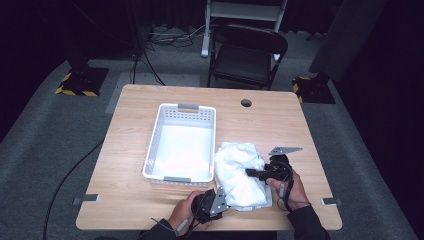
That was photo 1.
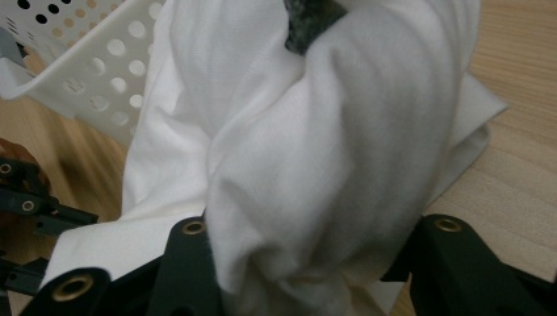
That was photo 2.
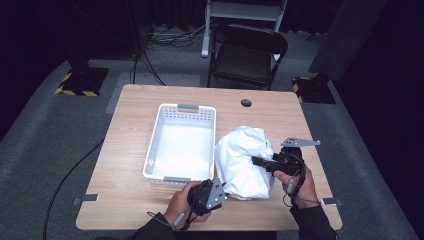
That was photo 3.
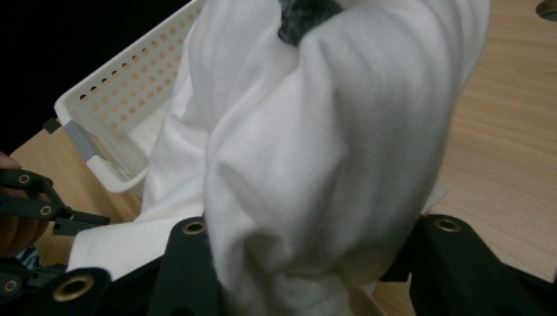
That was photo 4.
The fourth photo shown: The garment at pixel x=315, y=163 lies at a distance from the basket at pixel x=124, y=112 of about 0.382 m.
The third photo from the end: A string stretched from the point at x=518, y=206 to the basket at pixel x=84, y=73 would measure 0.215 m.
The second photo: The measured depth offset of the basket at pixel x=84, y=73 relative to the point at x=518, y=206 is 0.037 m.
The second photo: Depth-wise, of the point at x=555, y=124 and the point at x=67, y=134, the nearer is the point at x=555, y=124.
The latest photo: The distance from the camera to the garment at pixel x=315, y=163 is 0.051 m.
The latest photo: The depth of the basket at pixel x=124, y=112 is 0.368 m.
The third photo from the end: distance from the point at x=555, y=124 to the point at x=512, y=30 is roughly 0.062 m
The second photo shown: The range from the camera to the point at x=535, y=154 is 0.123 m.
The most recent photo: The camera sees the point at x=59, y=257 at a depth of 0.291 m.
